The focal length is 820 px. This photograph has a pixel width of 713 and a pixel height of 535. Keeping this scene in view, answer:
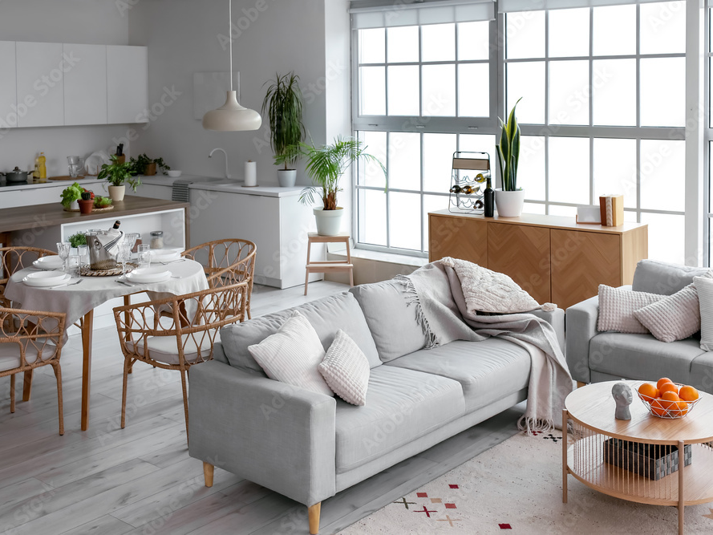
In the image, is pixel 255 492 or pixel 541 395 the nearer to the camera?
pixel 255 492

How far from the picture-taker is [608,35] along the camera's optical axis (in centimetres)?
630

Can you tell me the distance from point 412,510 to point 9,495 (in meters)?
1.83

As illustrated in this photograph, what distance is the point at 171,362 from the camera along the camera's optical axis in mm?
4378

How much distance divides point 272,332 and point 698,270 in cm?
255

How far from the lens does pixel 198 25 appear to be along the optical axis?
28.4ft

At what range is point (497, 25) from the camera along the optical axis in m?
6.87

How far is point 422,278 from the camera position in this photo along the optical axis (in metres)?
4.80

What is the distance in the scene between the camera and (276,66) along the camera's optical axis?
8029mm

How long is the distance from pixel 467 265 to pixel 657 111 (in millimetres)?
2344

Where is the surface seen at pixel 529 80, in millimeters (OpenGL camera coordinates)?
(1427, 1540, -6801)

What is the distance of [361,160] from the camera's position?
8087 millimetres

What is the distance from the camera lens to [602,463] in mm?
3626

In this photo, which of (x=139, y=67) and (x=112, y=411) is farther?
(x=139, y=67)

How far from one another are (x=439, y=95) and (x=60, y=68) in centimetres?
399

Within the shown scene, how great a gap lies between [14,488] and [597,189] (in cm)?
473

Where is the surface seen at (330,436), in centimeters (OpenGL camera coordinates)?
(-10, -69, -333)

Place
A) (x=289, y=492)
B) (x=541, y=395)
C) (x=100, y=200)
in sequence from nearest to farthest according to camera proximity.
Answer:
(x=289, y=492) → (x=541, y=395) → (x=100, y=200)

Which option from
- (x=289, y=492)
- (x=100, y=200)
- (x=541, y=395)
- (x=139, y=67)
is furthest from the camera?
(x=139, y=67)

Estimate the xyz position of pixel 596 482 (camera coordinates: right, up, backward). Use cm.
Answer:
(101, -90, -347)

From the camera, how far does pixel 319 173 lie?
7.39m

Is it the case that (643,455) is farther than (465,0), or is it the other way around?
(465,0)

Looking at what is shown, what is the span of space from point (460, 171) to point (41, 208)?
352 cm
